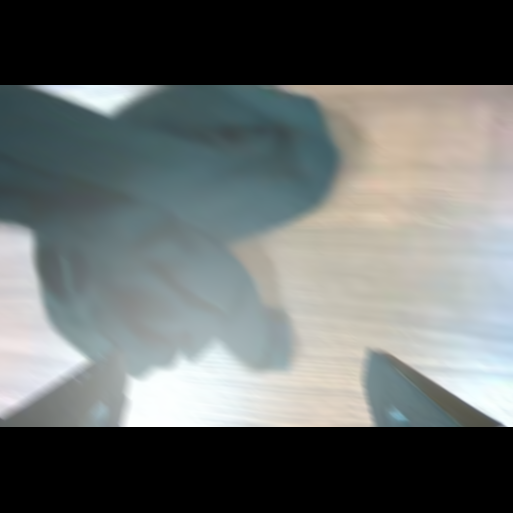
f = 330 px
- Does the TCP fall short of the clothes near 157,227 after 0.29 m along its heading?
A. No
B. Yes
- A
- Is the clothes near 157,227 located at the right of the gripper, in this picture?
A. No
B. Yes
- A
